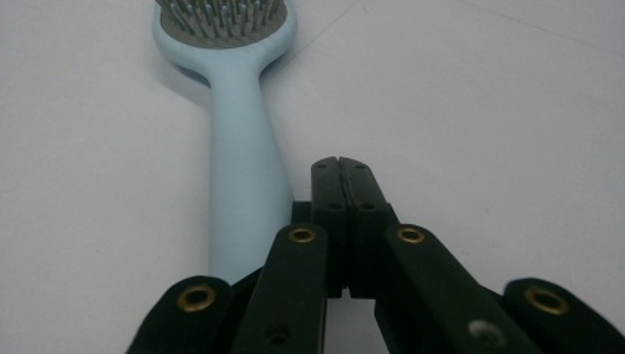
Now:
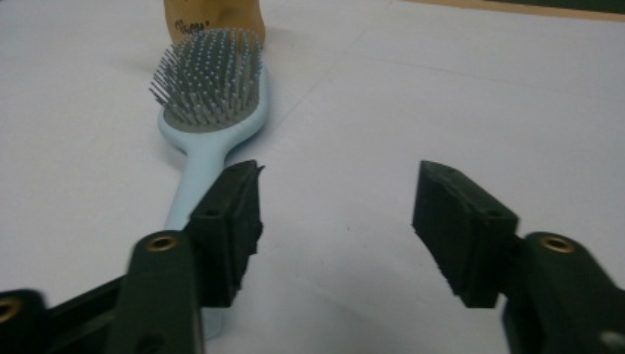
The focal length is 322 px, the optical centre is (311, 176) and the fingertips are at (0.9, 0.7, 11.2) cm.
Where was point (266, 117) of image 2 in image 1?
[293, 35]
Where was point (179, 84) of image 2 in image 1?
out of view
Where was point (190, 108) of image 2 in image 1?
[193, 10]
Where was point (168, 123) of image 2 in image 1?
[166, 31]
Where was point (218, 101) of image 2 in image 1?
[236, 5]
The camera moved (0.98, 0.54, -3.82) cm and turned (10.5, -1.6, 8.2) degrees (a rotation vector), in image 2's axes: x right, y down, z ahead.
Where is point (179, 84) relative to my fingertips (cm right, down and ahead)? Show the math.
Same point in image 1: out of view, so can't triangulate
Depth: about 20.0 cm
Right of the camera = (x - centre x) * depth / focal length = (179 - 311) * 20.0 / 322 = -8.2 cm
Down from the camera = (y - centre y) * depth / focal length = (84 - 176) * 20.0 / 322 = -5.7 cm
From the fingertips = (right, down, depth) - fingertips = (-8.2, -5.7, 20.0) - (0.9, 0.7, 11.2) = (-9.1, -6.4, 8.8) cm
Is that point where the fingertips would close? no
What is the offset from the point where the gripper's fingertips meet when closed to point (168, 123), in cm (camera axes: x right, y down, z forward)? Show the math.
Same point in image 1: (166, 31)
Lens distortion: small
With the camera's turn undone = (166, 31) rotated by (-10.5, 1.6, -8.2) degrees = (171, 118)
Parallax in y = 118 - 123 = -5 px, too small to triangulate
Depth: about 19.5 cm
Right of the camera = (x - centre x) * depth / focal length = (168 - 311) * 19.5 / 322 = -8.7 cm
Down from the camera = (y - centre y) * depth / focal length = (123 - 176) * 19.5 / 322 = -3.2 cm
From the fingertips = (right, down, depth) - fingertips = (-8.7, -3.2, 19.5) - (0.9, 0.7, 11.2) = (-9.6, -3.9, 8.3) cm
Is that point where the fingertips would close? no
